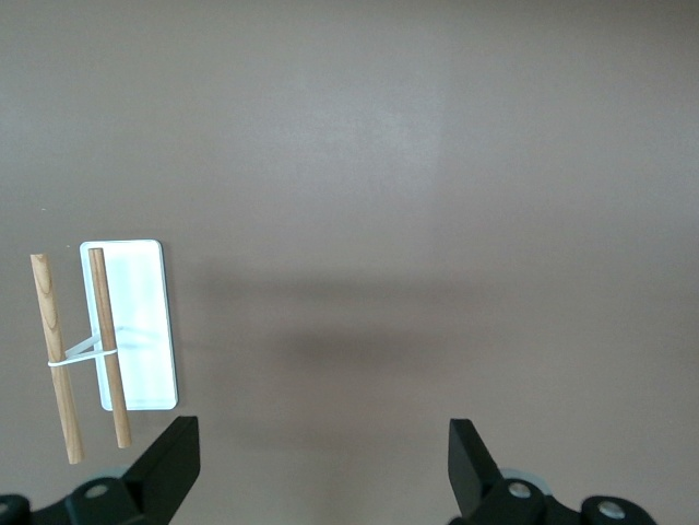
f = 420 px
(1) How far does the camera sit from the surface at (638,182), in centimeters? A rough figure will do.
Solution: About 54 cm from the camera.
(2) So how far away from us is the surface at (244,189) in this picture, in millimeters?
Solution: Approximately 549 mm.
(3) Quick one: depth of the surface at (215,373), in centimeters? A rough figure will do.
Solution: Around 59 cm.
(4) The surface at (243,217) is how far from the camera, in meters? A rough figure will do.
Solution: I'd estimate 0.55 m.
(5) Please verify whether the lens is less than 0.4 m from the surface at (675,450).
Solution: Nope
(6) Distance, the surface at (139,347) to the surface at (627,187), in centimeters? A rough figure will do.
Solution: approx 69 cm
